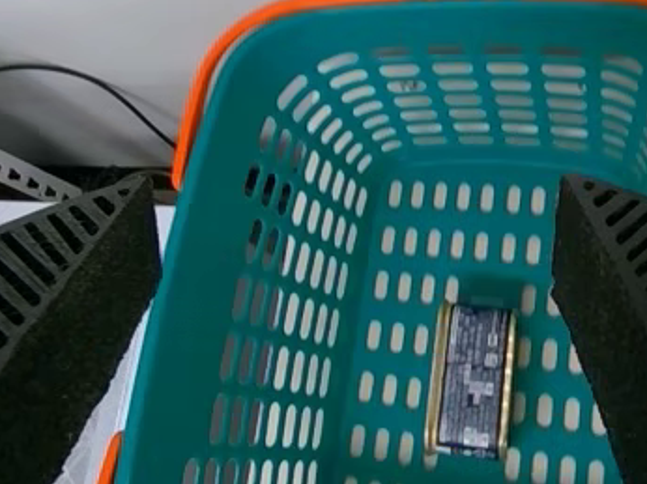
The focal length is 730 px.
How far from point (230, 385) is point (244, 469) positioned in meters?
0.05

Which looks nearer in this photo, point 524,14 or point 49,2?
point 524,14

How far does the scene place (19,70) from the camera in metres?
0.87

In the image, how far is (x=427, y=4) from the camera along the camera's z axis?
390 millimetres

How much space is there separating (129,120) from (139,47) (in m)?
0.23

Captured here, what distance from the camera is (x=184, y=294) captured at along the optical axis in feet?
1.26

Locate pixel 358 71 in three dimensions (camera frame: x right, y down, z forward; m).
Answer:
(0.022, -0.108, 0.459)

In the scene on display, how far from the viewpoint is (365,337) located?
1.791ft

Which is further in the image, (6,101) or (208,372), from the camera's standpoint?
(6,101)

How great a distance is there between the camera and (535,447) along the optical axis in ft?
1.59

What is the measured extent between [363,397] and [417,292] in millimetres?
85

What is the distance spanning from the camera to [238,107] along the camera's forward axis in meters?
0.41

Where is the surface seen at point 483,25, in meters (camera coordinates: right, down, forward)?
(0.089, -0.120, 0.392)

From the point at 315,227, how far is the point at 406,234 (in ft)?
0.30

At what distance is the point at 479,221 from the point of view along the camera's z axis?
1.756ft

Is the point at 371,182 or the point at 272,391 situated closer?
the point at 272,391

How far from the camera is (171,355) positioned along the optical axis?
0.38m

